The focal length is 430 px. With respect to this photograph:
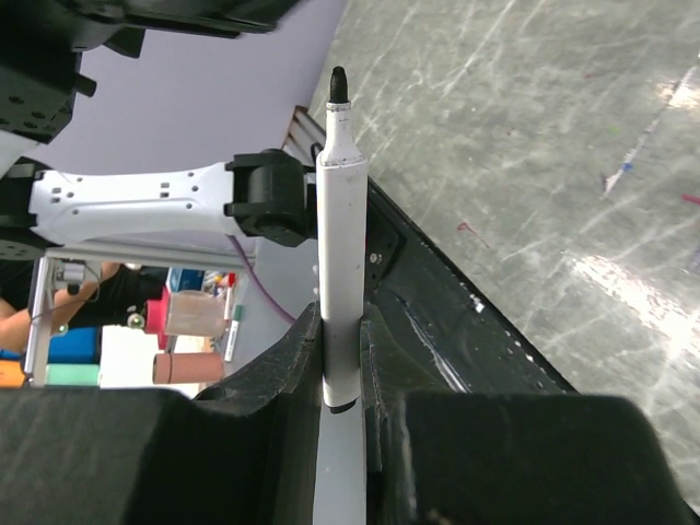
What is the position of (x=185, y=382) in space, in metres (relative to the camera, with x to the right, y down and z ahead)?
(-0.361, 0.254, 0.891)

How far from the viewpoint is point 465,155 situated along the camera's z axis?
37.8cm

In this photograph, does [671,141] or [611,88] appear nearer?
[671,141]

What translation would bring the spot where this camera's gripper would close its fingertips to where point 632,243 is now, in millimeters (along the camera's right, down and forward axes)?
(168, -28, 103)

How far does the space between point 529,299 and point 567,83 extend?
0.155m

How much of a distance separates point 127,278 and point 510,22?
1.323m

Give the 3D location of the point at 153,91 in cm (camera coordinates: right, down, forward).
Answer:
(-29.5, -24.3, 61.3)

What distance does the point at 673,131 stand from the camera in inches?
9.48

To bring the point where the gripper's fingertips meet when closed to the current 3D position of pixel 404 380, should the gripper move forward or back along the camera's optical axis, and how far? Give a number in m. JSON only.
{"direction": "back", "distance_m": 0.068}

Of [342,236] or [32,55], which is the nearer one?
[342,236]

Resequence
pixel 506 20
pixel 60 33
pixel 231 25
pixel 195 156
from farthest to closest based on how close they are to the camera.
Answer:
pixel 195 156 → pixel 506 20 → pixel 60 33 → pixel 231 25

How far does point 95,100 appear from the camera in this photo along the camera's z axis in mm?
589

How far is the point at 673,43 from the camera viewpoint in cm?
24.6

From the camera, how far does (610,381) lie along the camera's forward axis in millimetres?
254

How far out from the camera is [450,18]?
0.415 m

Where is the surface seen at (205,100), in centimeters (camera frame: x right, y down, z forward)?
(-23.2, -24.3, 64.7)

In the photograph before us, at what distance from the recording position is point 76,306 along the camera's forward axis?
0.981 metres

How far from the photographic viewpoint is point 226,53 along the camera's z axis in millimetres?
622

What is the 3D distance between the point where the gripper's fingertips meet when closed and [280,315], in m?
0.551

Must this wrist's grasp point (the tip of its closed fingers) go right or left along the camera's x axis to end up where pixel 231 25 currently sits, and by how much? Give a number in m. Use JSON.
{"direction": "left", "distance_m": 0.041}

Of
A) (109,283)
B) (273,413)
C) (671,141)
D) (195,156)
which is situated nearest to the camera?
(273,413)

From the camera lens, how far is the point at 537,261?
306 mm

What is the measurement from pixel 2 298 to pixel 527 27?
4.482 feet

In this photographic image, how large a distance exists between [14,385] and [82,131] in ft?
7.914

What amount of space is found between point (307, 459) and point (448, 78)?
39.3 centimetres

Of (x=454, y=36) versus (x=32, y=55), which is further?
(x=454, y=36)

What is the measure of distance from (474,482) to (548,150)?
32.1 cm
